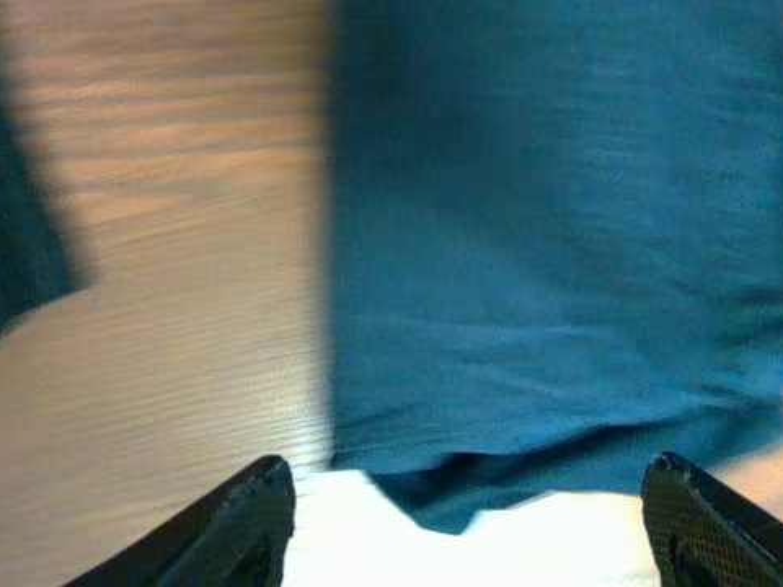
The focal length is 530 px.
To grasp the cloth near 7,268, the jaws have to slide left.
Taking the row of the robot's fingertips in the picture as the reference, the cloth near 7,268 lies above it.
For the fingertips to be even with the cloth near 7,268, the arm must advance 135 millimetres.
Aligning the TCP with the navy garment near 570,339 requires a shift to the right.
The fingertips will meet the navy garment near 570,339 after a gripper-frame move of 53 millimetres right, 71 millimetres down and 168 millimetres forward.
